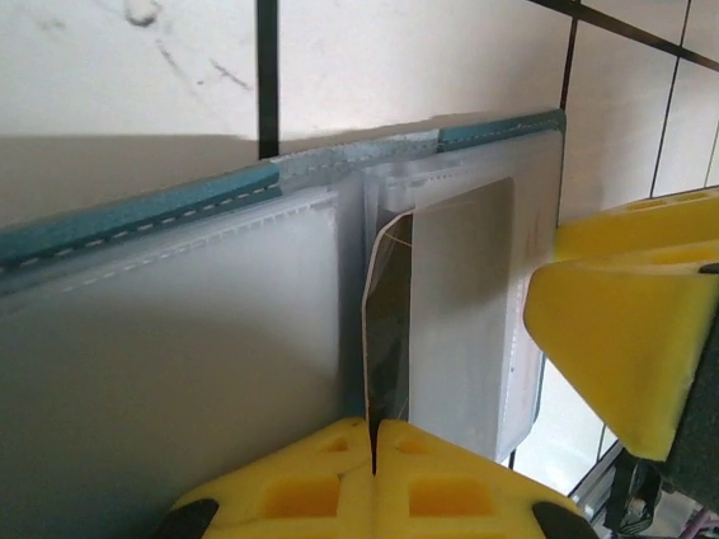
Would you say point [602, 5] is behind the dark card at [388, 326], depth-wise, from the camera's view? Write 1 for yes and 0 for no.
1
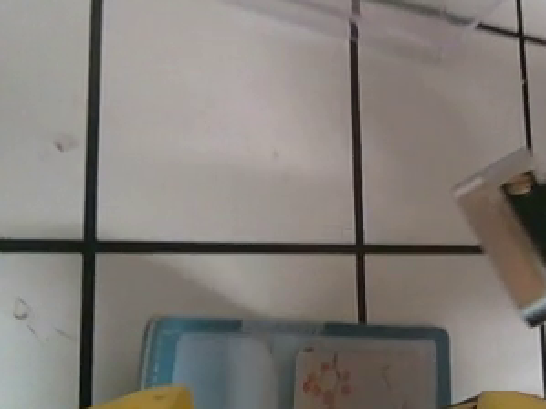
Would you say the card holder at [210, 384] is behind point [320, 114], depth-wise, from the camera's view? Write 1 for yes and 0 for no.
0
